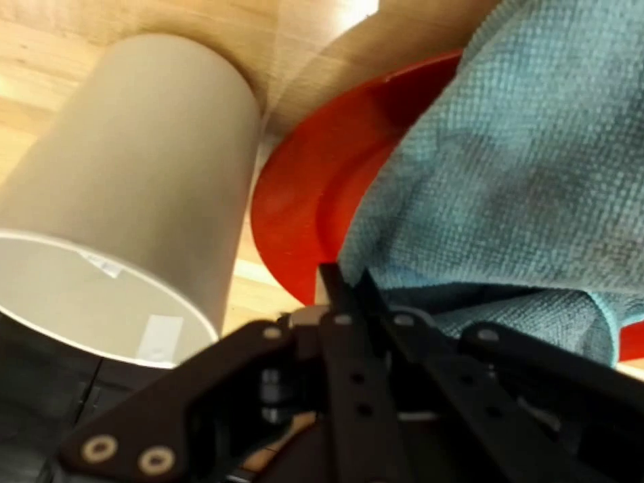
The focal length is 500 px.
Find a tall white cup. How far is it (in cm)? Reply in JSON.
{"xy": [95, 248], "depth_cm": 14.7}
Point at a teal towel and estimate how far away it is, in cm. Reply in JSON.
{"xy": [525, 207], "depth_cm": 15.4}
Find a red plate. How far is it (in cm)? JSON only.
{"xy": [324, 164], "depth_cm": 23.5}
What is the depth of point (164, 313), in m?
0.230
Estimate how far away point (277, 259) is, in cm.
30.9
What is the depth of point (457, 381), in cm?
9.5
